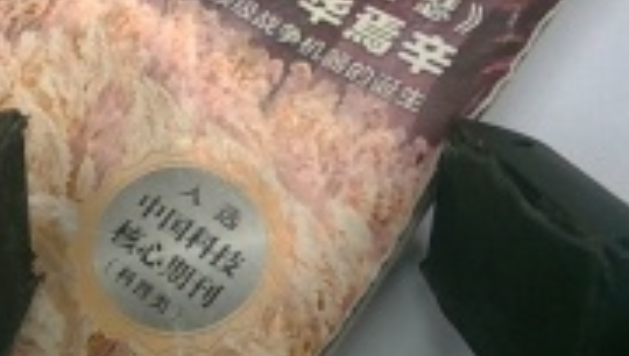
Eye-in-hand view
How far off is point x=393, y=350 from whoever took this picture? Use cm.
11 cm
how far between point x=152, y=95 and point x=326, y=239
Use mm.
35 mm
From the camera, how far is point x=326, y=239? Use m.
0.11 m
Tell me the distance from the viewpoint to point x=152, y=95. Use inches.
5 in
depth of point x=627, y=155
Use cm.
13 cm
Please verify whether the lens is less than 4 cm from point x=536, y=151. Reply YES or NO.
NO
